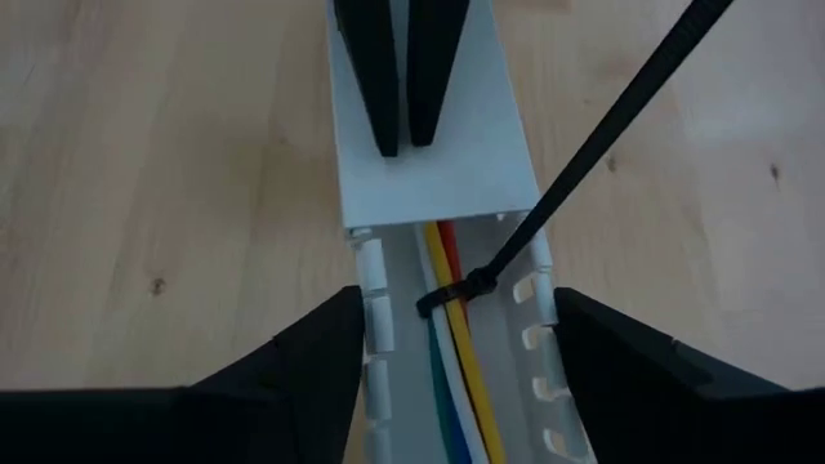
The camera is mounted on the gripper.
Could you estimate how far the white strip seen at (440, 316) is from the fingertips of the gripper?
1.3 centimetres.
